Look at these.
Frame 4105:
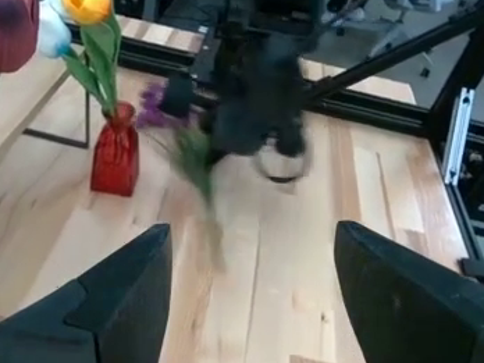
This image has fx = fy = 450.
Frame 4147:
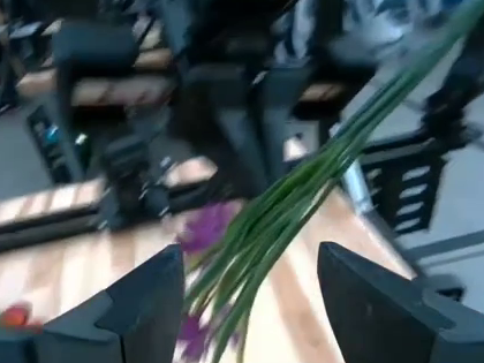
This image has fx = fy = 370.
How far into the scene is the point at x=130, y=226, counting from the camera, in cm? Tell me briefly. Around 64.6 centimetres.
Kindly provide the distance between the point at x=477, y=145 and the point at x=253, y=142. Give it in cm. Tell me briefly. approx 273.1 centimetres
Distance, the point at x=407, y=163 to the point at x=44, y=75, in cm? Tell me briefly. Close to 166.6 centimetres.
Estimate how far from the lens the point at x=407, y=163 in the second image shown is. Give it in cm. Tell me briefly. Maybe 73.1 centimetres.
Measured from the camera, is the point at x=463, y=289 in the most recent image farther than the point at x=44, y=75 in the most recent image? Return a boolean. false
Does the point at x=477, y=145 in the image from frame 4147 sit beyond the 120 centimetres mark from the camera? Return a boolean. true
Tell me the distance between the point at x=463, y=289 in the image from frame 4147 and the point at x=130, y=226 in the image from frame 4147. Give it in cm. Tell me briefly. I get 50.3 centimetres.
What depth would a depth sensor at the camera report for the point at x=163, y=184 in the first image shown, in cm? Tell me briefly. About 58.1 centimetres from the camera.
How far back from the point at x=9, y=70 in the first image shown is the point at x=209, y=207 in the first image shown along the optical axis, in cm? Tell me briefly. It's 34.6 centimetres farther away.
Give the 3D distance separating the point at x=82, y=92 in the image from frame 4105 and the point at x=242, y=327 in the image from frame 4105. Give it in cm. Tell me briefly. Looks like 44.2 centimetres.
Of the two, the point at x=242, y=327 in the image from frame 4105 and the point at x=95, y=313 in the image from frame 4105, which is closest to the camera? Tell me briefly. Should be the point at x=95, y=313 in the image from frame 4105.
